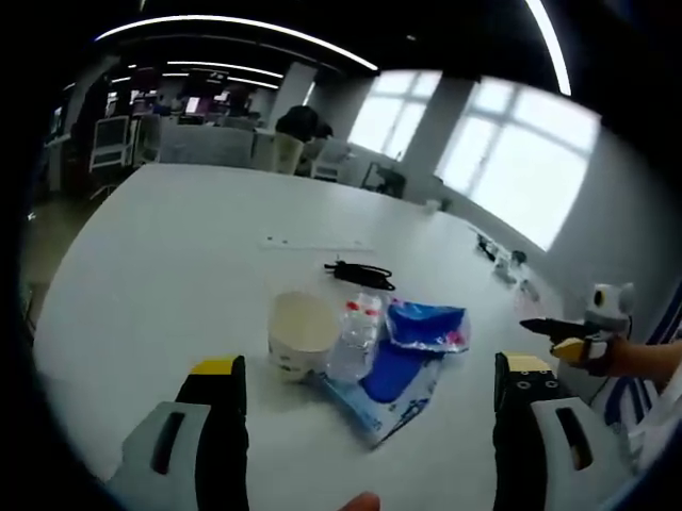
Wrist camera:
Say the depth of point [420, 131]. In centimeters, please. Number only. 285.3
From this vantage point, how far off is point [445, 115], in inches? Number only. 98.1
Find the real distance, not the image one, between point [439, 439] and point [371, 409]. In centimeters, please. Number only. 10.1
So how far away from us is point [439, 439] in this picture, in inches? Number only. 8.0
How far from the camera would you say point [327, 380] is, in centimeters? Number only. 21.4
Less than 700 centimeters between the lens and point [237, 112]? yes
